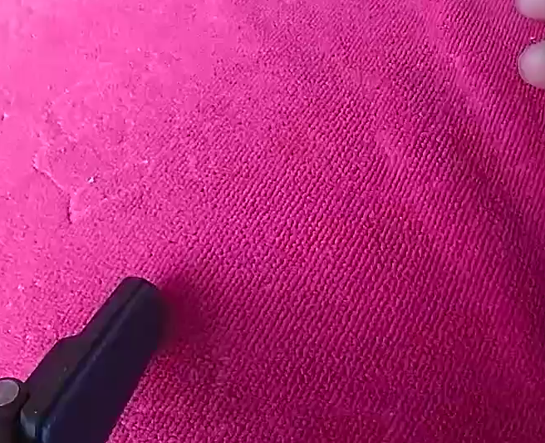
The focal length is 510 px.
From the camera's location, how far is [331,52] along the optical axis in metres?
0.152

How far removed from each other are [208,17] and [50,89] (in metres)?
0.063

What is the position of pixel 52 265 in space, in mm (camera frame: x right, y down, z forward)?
(-62, 14, 133)

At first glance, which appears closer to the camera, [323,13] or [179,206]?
[179,206]

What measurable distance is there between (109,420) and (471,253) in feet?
0.292

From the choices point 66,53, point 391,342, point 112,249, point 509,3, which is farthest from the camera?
point 66,53

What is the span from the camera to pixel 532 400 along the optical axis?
0.320 ft

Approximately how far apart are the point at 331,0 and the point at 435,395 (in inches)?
5.17

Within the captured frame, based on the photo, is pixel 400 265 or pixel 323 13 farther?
pixel 323 13

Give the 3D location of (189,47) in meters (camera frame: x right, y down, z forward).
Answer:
(-0.029, -0.057, 0.164)

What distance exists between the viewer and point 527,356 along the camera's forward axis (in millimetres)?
102

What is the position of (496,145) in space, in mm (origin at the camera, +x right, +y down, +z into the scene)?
(60, -20, 128)

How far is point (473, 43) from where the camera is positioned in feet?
0.479

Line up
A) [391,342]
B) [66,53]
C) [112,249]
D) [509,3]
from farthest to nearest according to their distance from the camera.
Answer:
[66,53]
[509,3]
[112,249]
[391,342]

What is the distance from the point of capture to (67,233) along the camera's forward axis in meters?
0.137

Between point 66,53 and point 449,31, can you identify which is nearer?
point 449,31

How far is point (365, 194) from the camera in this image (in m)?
0.128

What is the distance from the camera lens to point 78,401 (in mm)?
80

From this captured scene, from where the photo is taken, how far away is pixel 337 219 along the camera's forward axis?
0.415 ft

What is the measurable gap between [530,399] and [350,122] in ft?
0.284

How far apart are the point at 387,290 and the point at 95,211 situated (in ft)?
0.269

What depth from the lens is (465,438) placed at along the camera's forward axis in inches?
3.83

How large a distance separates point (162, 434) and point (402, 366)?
2.22 inches
